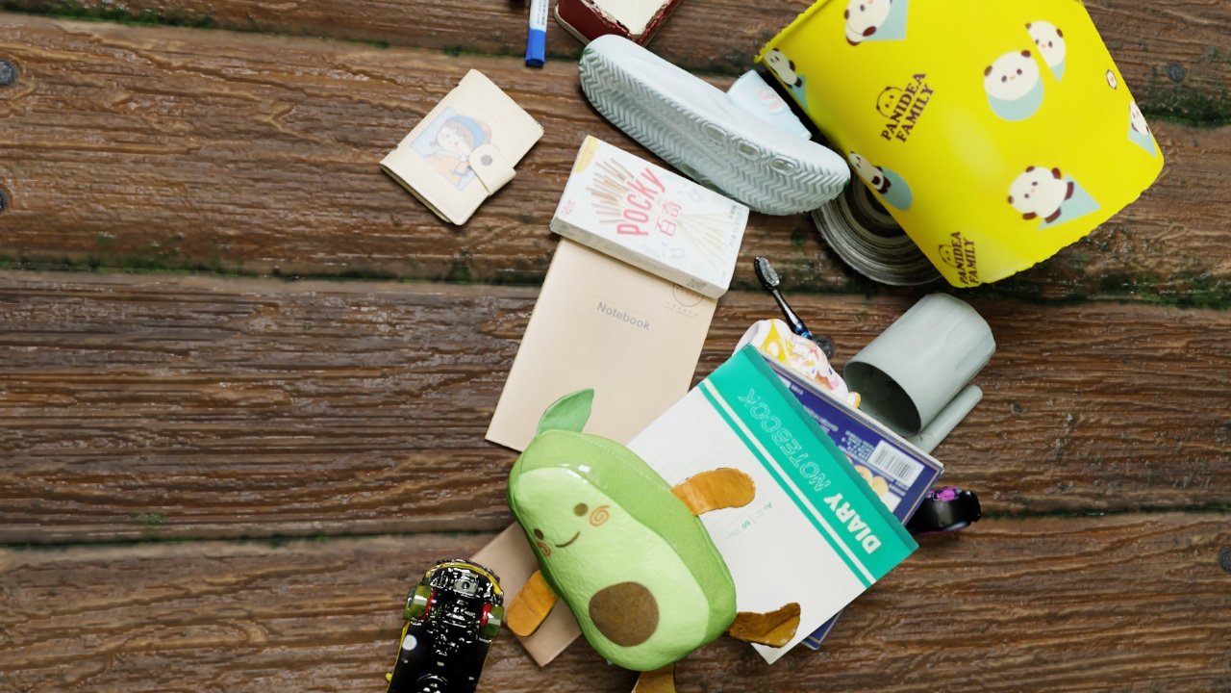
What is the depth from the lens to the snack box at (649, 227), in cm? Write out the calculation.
Opposite edges: (567, 180), (739, 252)
Real size across the line of sight: about 15.7 cm
Apparent size = sqrt((739 - 567)^2 + (252 - 180)^2) = 186 px
Focal length: about 880 px
Distance = focal length * real size / apparent size = 880 * 15.7 / 186 = 74.3 cm
